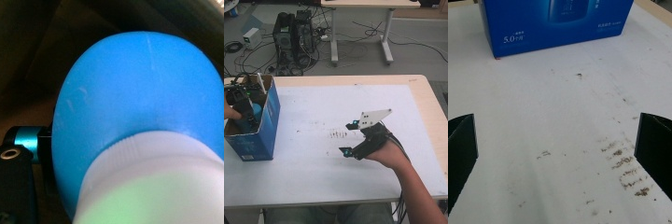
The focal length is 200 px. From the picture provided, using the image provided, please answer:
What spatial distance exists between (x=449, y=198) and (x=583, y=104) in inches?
9.04

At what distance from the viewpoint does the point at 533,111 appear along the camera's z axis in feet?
0.874

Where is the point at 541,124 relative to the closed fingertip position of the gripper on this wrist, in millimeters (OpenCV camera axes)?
(-18, 9, 141)

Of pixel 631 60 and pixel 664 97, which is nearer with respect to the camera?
pixel 664 97

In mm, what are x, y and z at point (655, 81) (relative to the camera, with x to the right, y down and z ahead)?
(144, -46, 329)

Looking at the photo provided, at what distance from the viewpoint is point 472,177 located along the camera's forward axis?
0.201 metres

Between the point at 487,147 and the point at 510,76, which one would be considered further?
the point at 510,76

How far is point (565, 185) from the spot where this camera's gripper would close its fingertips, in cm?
11.9

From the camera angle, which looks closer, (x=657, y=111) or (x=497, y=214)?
(x=497, y=214)

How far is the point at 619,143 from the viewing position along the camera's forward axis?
249 millimetres

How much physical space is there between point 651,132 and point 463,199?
17.8cm

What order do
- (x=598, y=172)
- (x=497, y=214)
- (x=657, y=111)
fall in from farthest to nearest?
(x=657, y=111) → (x=598, y=172) → (x=497, y=214)

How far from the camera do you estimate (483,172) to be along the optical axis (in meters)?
0.206

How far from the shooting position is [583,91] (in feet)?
0.987

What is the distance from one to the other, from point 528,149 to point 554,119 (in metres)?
0.053

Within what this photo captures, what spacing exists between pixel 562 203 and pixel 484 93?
17.7 cm

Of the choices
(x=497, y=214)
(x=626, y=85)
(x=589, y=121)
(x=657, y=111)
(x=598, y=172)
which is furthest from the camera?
(x=626, y=85)

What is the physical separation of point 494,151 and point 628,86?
215mm

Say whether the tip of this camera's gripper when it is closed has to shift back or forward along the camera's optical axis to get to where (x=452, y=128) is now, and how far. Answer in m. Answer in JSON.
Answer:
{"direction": "back", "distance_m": 0.035}

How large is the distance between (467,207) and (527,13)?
0.873ft

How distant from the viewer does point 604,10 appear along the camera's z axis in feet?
1.144

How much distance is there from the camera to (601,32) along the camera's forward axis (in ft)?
1.256

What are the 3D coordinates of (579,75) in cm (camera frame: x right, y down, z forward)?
(2.9, -5.8, 32.2)

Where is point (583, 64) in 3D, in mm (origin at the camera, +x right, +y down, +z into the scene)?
(38, -79, 342)

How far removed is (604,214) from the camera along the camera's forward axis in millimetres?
196

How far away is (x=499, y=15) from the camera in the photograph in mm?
280

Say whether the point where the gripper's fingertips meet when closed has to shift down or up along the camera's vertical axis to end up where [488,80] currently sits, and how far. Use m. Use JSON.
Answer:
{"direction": "up", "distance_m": 0.054}
